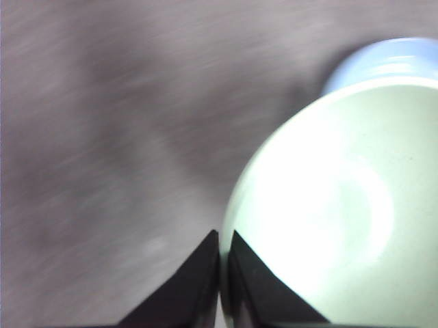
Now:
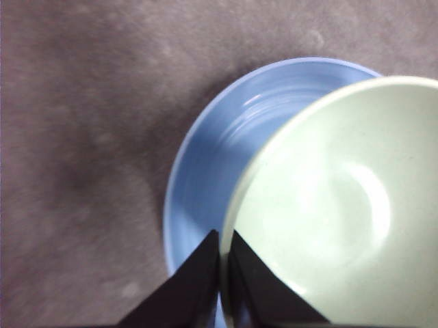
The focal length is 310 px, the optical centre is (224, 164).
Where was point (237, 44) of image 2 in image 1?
[364, 28]
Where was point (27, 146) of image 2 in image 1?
[233, 68]
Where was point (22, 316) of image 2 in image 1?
[221, 168]
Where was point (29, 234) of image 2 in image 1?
[230, 121]
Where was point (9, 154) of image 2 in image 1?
[223, 71]
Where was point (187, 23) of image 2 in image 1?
[334, 10]
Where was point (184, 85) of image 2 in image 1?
[328, 48]
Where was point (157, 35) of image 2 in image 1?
[314, 14]
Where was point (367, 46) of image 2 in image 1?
out of view
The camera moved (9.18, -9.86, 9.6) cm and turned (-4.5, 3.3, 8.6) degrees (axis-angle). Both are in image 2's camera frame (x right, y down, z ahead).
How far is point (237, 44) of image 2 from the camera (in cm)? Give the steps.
In image 1: (364, 28)
Lens distortion: small
Corrected for the turn = (364, 28) rotated by (4.5, -3.3, -8.6) degrees = (324, -17)
Disparity in x = 324 - 237 = 87 px
Pixels from centre = 324 - 224 = 100 px
Depth = (focal length × move right - pixels from centre × move ahead) / disparity = (310 × 9.18 - 100 × 9.6) / 87 = (2845.8 - 960) / 87 = 1885.8 / 87 = 21.7 cm
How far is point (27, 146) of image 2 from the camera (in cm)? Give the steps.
In image 1: (233, 68)
Lens distortion: small
Corrected for the turn = (233, 68) rotated by (4.5, -3.3, -8.6) degrees = (198, 42)
Disparity in x = 198 - 27 = 171 px
Pixels from centre = 198 - 224 = -26 px
Depth = (focal length × move right - pixels from centre × move ahead) / disparity = (310 × 9.18 - (-26) × 9.6) / 171 = (2845.8 - (-249.6)) / 171 = 3095.4 / 171 = 18.1 cm
